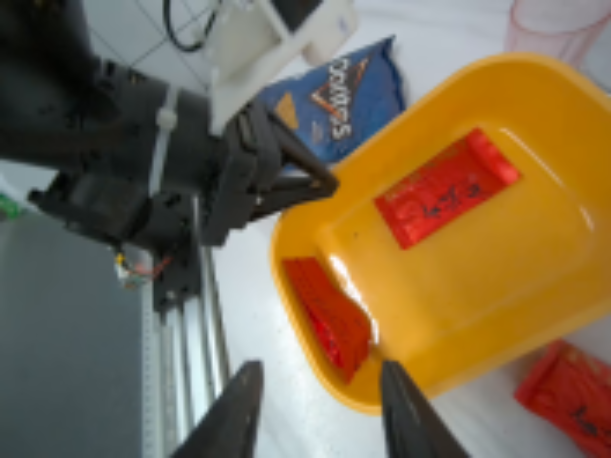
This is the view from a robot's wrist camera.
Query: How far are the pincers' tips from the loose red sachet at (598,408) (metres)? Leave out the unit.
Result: 0.201
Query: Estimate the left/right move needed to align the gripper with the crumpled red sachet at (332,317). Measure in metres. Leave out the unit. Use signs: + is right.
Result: 0.007
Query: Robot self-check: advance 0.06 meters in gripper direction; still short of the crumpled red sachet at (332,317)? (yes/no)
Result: yes
